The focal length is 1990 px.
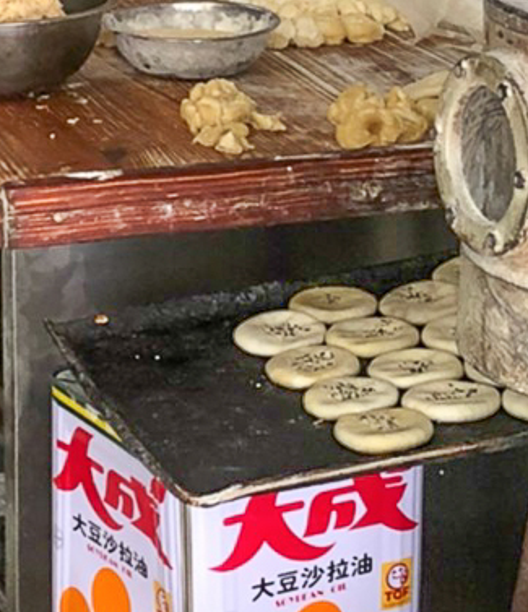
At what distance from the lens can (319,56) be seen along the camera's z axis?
7.64 ft

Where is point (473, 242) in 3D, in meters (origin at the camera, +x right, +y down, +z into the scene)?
(0.15, -0.05, 1.42)

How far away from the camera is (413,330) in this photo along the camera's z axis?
1.88 meters

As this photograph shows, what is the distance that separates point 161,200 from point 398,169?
9.6 inches

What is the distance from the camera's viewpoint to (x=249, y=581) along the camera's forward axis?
1.70m

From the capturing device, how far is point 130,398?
173 centimetres

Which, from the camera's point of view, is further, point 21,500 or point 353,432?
point 21,500

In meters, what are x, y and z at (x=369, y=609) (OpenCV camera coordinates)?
(0.09, 0.27, 1.79)

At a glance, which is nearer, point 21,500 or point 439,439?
point 439,439

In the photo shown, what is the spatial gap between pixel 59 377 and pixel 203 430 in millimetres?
275

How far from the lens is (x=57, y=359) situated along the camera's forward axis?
1.93m

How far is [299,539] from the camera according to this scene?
1.71 m

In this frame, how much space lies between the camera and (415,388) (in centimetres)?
176

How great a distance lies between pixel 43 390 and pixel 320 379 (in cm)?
32

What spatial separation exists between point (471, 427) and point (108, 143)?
19.7 inches

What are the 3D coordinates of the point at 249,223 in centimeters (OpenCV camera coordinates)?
(-1, -8, 190)

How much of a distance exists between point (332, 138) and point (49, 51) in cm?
32

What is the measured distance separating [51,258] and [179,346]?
16cm

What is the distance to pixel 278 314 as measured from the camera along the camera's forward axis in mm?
1883

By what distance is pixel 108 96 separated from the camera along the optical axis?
7.02 ft

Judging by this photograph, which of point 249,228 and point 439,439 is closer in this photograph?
point 439,439
